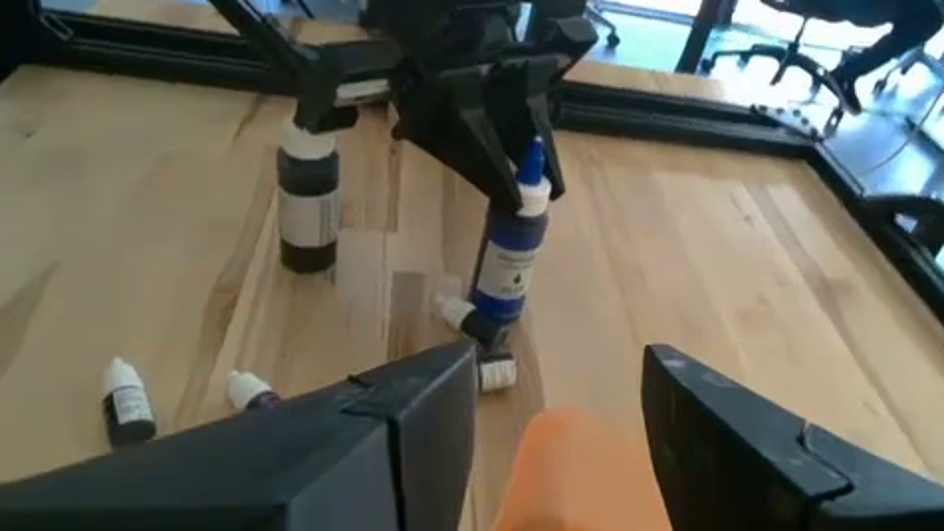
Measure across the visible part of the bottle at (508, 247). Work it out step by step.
Physical size ≈ 10.4 cm
Opposite edges: (488, 317), (540, 138)
Size in the image = √((540 − 488)² + (317 − 138)²) = 186 px
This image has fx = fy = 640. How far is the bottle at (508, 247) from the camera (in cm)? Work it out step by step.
Depth = focal length × physical size ÷ size in the image = 640 × 10.4 ÷ 186 = 35.8 cm
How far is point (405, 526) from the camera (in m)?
0.063
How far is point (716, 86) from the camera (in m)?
0.714
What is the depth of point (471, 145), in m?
0.325
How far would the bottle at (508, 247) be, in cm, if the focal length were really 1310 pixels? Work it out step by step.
Depth = focal length × physical size ÷ size in the image = 1310 × 10.4 ÷ 186 = 73.2 cm
